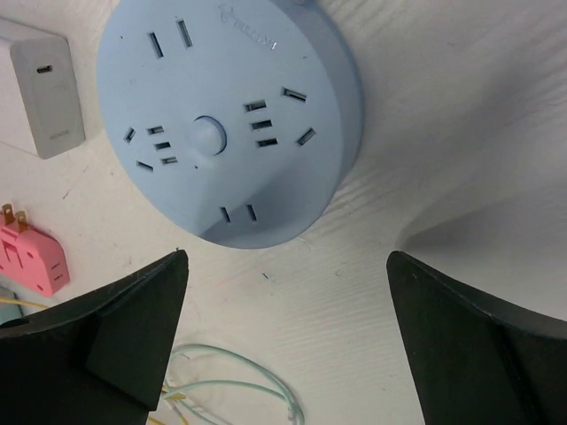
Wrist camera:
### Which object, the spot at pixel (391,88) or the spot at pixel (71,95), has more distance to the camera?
That would be the spot at pixel (71,95).

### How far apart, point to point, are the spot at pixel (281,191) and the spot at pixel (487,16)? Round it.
Roughly 8 centimetres in a straight line.

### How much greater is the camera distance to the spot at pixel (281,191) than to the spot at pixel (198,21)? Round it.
Roughly 2 centimetres.

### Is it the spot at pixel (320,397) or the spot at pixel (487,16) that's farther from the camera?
I think the spot at pixel (320,397).

